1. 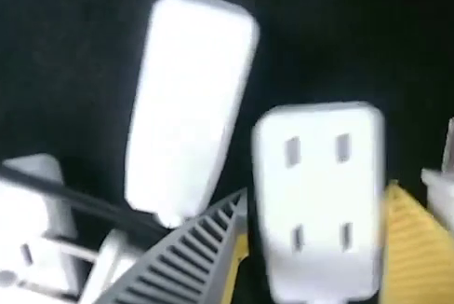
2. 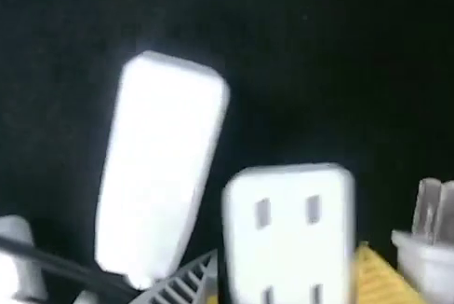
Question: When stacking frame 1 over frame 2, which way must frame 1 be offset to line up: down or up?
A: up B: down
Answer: B: down

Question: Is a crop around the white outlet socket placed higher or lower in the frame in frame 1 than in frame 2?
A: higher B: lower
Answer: A: higher

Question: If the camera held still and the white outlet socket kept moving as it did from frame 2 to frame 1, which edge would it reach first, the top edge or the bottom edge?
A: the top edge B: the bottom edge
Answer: A: the top edge

